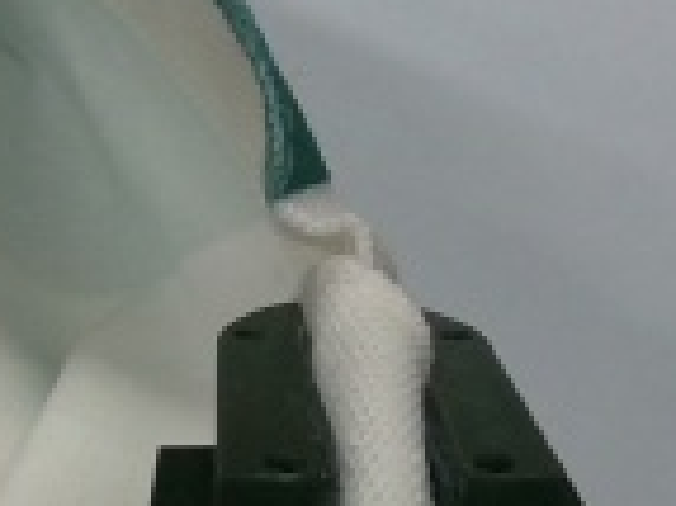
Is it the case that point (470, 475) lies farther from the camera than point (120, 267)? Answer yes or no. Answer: no
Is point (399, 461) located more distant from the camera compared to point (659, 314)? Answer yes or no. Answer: no
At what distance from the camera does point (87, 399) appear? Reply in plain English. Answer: I'd estimate 16.7 cm.
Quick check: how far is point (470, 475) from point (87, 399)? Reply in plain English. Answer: I get 10.5 cm.
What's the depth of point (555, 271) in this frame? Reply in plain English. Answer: 18.5 cm from the camera.
